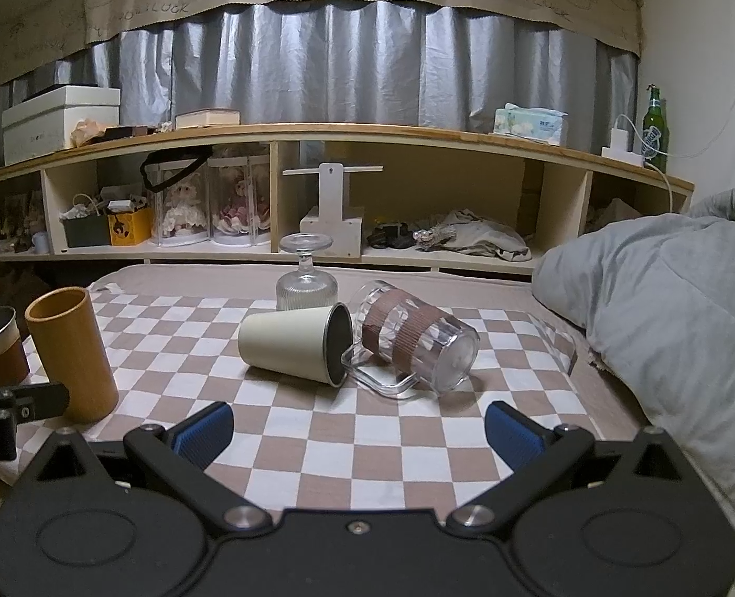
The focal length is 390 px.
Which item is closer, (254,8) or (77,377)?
(77,377)

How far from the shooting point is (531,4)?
2.682 feet

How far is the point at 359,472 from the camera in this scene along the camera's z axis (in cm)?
28.8

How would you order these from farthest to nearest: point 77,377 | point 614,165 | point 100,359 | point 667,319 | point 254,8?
point 254,8, point 614,165, point 667,319, point 100,359, point 77,377

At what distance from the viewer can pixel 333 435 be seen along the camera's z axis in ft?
1.064

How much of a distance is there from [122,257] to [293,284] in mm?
690

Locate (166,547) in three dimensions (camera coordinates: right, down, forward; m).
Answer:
(-0.029, 0.036, 0.042)

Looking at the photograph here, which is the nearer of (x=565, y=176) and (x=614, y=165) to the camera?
(x=614, y=165)

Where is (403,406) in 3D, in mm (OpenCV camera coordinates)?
(35, 103, 363)

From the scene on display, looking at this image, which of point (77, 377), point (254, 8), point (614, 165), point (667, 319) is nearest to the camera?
point (77, 377)

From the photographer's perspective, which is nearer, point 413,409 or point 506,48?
point 413,409

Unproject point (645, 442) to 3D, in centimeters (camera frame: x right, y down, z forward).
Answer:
(6.5, 3.3, 7.0)

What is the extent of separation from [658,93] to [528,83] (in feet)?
1.318

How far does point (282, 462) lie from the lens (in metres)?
0.293

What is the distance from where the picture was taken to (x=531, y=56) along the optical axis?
916mm

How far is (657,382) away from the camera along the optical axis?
15.81 inches

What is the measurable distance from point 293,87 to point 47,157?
2.352 feet

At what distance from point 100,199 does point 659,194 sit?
5.182ft

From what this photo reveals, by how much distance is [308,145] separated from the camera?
100.8 centimetres

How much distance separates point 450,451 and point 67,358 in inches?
13.72

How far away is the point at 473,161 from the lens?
988 mm

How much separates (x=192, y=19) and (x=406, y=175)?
0.834 meters

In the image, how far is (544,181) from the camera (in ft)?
3.216
